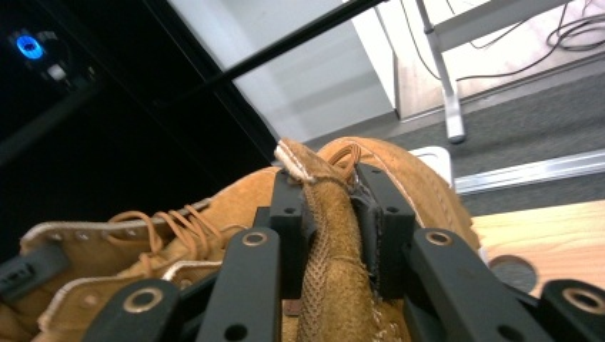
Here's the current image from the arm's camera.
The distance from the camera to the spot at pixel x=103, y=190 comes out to 1.14 metres.
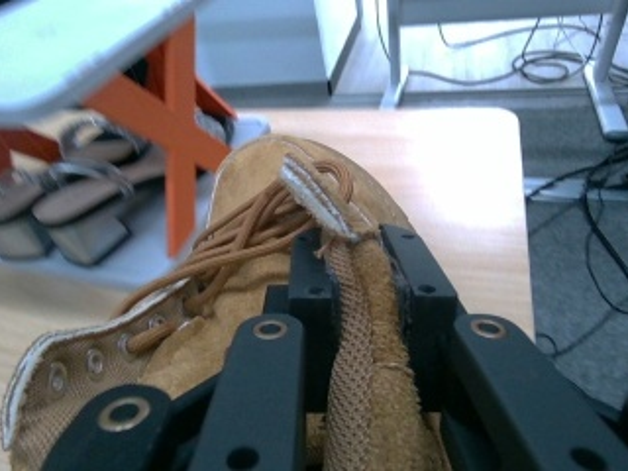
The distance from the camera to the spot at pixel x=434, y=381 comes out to 0.08 metres.
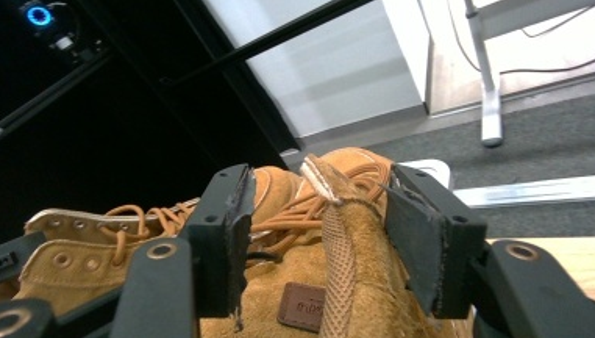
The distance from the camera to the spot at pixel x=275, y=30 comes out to 1.01 metres.
